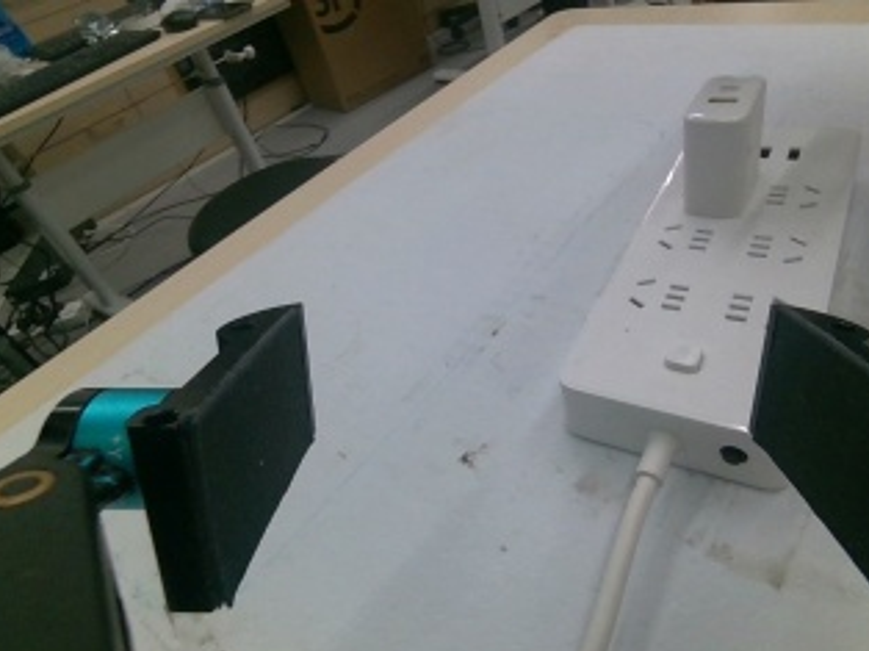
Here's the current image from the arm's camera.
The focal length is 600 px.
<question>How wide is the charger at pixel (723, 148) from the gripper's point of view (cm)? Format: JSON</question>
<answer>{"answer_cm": 3.6}</answer>
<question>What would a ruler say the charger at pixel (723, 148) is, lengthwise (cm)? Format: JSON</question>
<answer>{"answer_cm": 6.7}</answer>
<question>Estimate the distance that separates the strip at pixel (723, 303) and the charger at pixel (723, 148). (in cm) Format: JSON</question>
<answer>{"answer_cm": 7.6}</answer>
